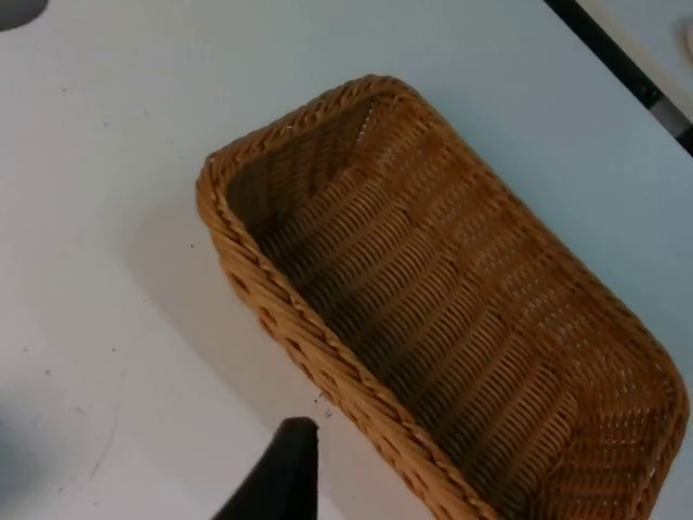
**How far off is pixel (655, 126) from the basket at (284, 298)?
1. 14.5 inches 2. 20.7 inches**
2.

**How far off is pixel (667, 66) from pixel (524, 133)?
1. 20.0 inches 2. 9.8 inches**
2.

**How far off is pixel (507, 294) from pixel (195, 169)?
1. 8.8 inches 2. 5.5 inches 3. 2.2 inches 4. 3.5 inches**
1.

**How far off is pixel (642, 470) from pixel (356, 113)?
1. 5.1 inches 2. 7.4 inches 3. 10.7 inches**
3.

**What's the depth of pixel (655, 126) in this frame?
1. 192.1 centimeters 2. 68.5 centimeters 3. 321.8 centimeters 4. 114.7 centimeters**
2.

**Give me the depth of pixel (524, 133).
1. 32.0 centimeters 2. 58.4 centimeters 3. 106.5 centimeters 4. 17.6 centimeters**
2.

